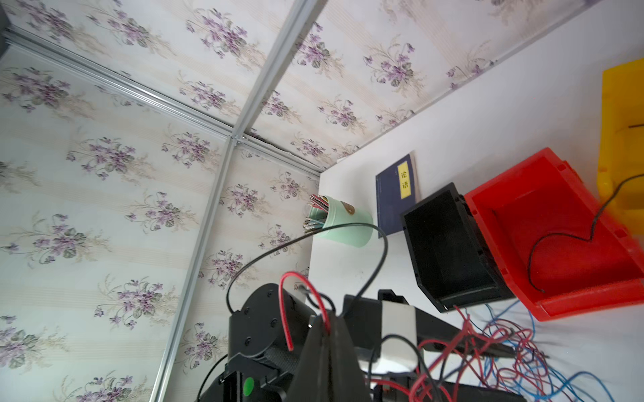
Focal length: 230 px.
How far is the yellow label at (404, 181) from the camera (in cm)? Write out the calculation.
True span ≈ 8.9 cm
Edge pixels: (402, 163), (406, 196)
Span in the image = sqrt((406 - 402)^2 + (196 - 163)^2) = 33 px
Depth = focal length * true span / span in the image = 230 * 8.9 / 33 = 62.0 cm
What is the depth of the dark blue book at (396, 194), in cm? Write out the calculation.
True span ≈ 18.0 cm
Edge pixels: (395, 162), (398, 231)
Span in the image = sqrt((398 - 395)^2 + (231 - 162)^2) = 69 px
Depth = focal length * true span / span in the image = 230 * 18.0 / 69 = 60.0 cm
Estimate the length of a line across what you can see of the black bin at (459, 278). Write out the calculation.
True span ≈ 12.2 cm
Edge pixels: (415, 274), (484, 239)
Span in the image = sqrt((484 - 415)^2 + (274 - 239)^2) = 77 px
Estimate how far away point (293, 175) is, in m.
0.975
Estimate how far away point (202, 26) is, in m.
0.530
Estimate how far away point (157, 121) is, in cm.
72.3
